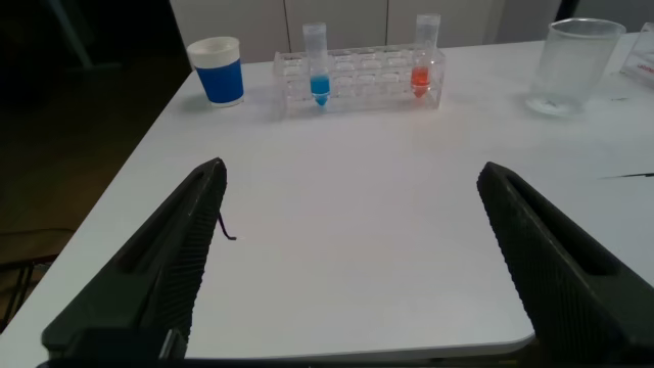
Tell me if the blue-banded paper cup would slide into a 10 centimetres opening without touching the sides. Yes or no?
Yes
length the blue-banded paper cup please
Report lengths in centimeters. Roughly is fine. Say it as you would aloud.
Eleven centimetres
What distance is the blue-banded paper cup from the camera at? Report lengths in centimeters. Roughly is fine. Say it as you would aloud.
Forty-eight centimetres
